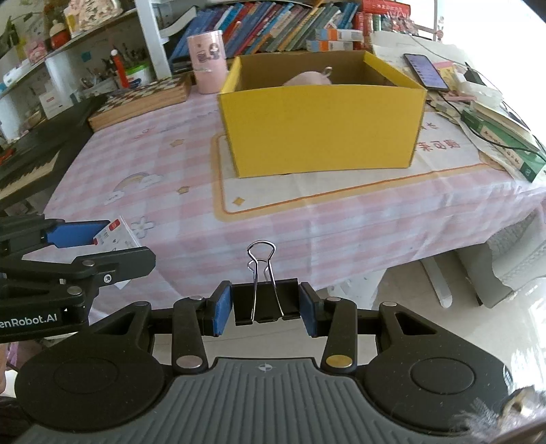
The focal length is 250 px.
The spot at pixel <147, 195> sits 0.330 m from the camera.
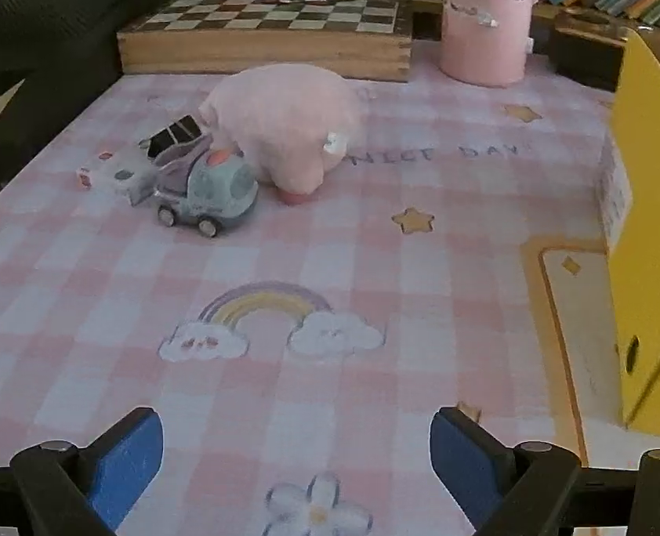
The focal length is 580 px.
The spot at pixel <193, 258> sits 0.319 m from the camera.
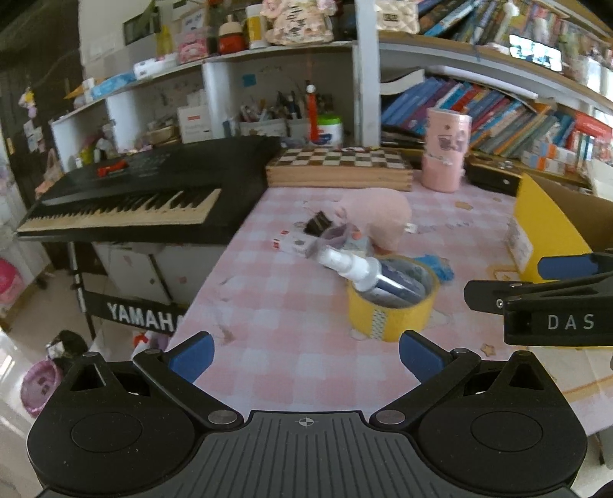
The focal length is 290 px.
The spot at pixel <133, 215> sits 0.501 m from the camera.
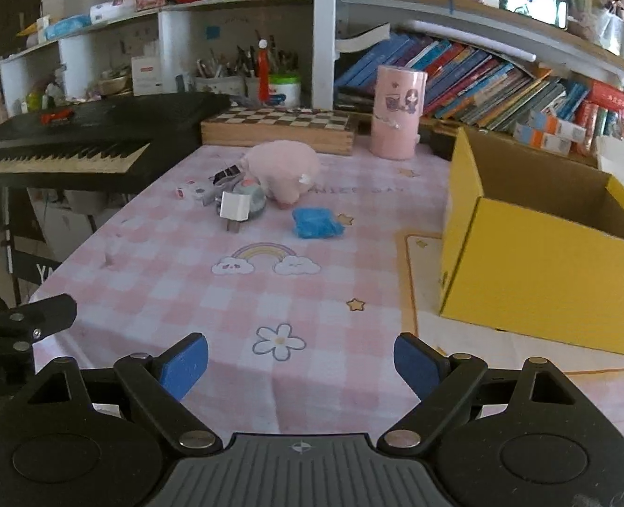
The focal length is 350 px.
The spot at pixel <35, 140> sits 0.646 m from the camera.
